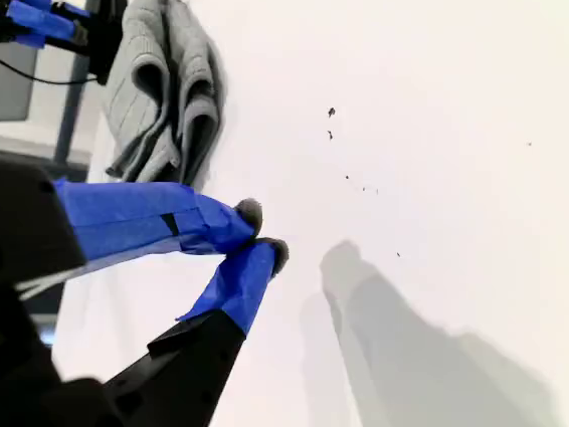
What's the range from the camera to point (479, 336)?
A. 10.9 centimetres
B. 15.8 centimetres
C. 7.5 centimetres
A
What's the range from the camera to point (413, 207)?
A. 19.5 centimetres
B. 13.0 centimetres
B
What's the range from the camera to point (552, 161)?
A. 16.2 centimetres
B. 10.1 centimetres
B
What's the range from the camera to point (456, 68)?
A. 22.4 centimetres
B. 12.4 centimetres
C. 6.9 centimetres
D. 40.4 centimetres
B
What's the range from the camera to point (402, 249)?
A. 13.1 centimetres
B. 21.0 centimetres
A
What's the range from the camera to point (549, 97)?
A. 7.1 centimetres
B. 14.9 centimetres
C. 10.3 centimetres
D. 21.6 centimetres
C
